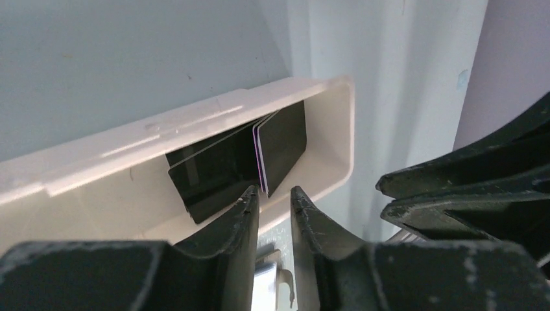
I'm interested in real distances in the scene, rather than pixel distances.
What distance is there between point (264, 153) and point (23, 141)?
14.3 cm

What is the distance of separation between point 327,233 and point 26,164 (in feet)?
0.55

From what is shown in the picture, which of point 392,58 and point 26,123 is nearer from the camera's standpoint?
point 26,123

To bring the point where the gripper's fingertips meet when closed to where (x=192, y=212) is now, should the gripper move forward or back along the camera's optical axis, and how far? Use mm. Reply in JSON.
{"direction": "forward", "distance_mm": 52}

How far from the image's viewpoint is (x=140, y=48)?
6.94 inches

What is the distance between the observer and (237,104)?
19.3 cm

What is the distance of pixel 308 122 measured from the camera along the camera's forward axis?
0.27m

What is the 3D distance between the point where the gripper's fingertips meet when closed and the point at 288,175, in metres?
0.10

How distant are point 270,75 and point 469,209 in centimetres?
17.6

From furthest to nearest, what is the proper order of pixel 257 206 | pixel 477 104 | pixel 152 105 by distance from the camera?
pixel 477 104 > pixel 152 105 > pixel 257 206

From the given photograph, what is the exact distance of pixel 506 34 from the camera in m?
0.48

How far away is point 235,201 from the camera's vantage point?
0.22 metres

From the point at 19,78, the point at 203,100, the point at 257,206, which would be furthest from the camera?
the point at 203,100

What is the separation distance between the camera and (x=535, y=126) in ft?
0.54

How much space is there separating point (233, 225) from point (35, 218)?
15.8 cm

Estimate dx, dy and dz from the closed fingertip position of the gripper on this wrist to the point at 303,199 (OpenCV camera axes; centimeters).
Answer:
(1.3, -0.1, -3.0)

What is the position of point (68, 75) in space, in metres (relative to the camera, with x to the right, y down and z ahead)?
(-0.120, -0.046, 0.159)

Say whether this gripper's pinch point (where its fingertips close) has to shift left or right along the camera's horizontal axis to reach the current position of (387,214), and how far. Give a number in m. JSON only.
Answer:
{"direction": "right", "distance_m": 0.072}

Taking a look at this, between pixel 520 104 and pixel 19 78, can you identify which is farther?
pixel 520 104

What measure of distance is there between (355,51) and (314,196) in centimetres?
16.8

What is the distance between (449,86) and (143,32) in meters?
0.48

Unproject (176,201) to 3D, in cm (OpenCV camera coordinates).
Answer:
(-8.2, 3.7, 22.6)

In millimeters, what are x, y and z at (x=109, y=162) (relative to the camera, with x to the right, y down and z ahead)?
(-80, 3, 132)

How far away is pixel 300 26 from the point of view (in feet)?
0.80

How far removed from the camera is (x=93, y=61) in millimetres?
164

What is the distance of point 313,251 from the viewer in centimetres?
6.2

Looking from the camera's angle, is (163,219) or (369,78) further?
(369,78)
